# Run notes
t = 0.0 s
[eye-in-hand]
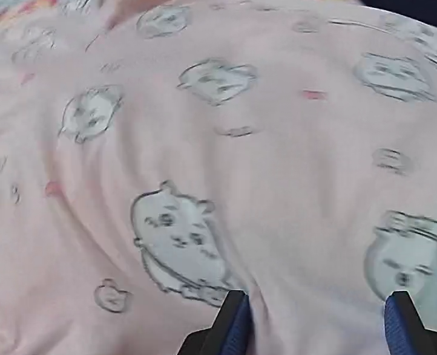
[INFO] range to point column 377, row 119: 145 millimeters
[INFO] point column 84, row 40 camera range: 255 millimeters
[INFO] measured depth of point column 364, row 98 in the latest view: 153 millimeters
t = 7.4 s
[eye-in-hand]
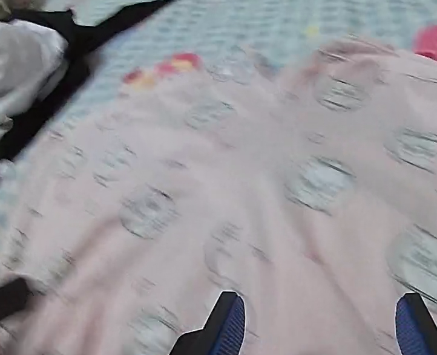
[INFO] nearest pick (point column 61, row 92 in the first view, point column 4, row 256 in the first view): Point column 4, row 256 in the first view
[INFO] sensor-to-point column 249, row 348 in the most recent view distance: 173 millimeters
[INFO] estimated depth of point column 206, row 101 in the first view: 171 millimeters
